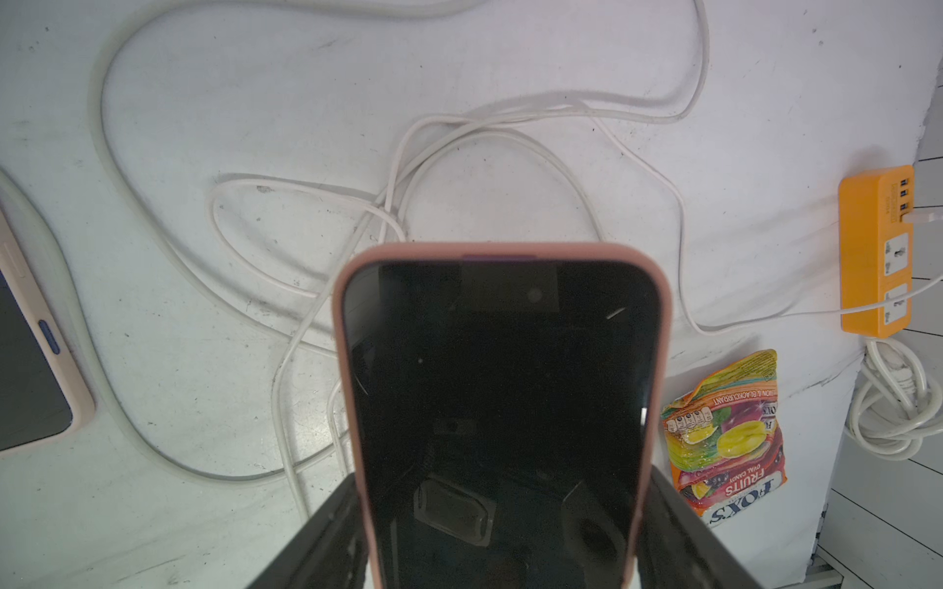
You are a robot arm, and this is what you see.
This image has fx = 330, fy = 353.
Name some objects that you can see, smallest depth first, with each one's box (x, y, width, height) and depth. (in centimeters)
1. white cable: [205, 177, 194, 121], 21.7 cm
2. Fox's fruits candy bag: [661, 350, 125, 176], 29.5 cm

